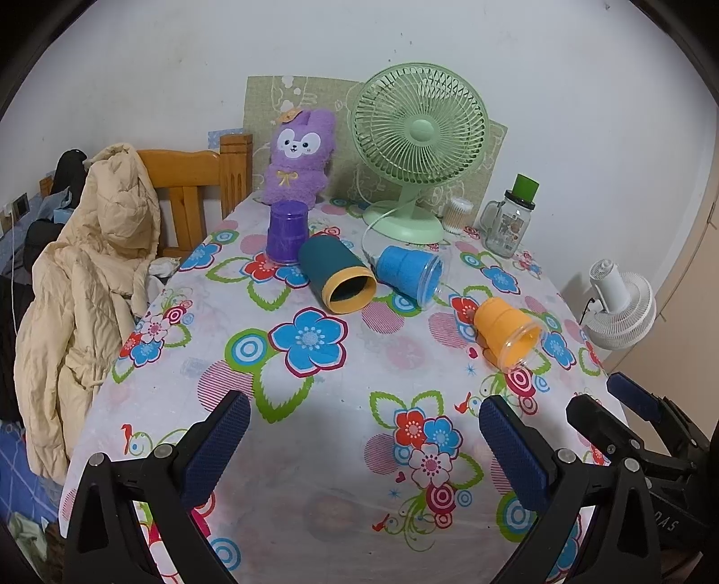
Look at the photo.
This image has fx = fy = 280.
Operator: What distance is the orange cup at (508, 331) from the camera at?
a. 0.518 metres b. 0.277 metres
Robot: b
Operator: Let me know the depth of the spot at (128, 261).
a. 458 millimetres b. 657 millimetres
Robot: a
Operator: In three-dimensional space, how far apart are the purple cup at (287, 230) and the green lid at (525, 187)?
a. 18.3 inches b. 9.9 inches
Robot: a
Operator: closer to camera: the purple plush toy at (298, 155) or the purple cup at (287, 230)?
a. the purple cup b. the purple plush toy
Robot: a
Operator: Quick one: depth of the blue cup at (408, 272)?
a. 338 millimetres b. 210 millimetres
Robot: a
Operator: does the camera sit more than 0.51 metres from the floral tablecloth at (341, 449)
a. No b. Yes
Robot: a
